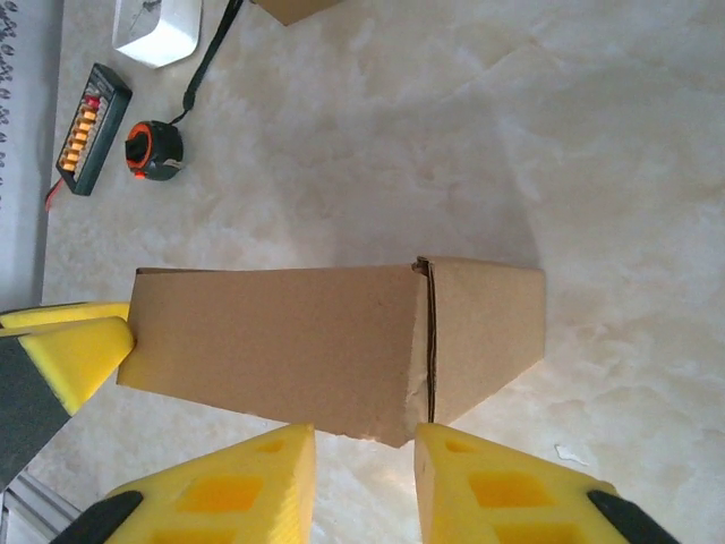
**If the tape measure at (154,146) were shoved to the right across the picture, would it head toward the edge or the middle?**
The middle.

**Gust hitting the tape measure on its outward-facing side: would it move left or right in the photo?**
Right.

